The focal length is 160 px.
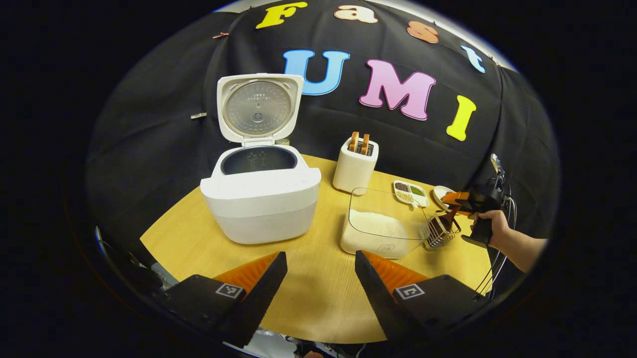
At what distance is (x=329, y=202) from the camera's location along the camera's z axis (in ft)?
1.664

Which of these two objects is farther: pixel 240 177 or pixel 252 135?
pixel 252 135

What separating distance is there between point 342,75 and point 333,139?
1.178 ft

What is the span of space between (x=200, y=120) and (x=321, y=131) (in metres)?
0.728

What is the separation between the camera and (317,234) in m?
0.391

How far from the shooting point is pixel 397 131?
0.649m

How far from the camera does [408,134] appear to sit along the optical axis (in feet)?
2.118

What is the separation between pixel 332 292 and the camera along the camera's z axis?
25.4cm

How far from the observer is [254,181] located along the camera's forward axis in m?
0.246

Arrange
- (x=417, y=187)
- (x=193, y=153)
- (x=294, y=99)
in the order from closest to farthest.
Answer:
1. (x=294, y=99)
2. (x=417, y=187)
3. (x=193, y=153)

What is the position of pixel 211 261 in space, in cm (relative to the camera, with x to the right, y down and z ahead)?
(-24.8, 20.4, 25.6)

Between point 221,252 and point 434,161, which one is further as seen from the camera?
point 434,161

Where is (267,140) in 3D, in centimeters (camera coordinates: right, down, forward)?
(-16.4, -14.9, 46.2)

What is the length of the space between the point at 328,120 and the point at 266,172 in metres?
0.538

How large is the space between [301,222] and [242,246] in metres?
0.167

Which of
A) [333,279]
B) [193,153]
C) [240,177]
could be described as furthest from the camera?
[193,153]

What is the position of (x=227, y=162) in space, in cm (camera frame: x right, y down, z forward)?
(-24.9, -6.1, 37.0)

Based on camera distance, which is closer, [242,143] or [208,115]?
[242,143]

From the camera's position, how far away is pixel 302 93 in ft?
2.053

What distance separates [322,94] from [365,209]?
58.2 centimetres

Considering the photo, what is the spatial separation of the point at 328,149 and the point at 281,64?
1.839 ft

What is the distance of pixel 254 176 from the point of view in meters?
0.254

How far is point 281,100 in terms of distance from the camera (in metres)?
0.382
